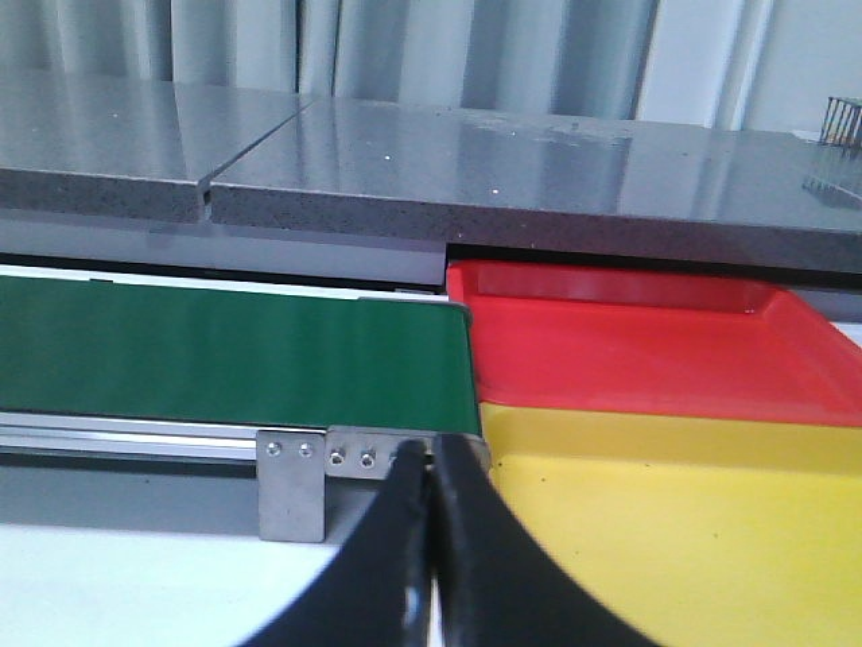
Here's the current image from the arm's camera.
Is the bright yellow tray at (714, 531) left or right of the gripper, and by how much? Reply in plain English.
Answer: Looks like 15.5 centimeters right.
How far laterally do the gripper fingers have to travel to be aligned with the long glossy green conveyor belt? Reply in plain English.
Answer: 19.4 centimeters left, more or less.
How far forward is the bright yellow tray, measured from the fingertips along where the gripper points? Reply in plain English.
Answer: Looks like 20.7 centimeters.
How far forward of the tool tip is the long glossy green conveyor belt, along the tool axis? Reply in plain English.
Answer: About 24.3 centimeters.
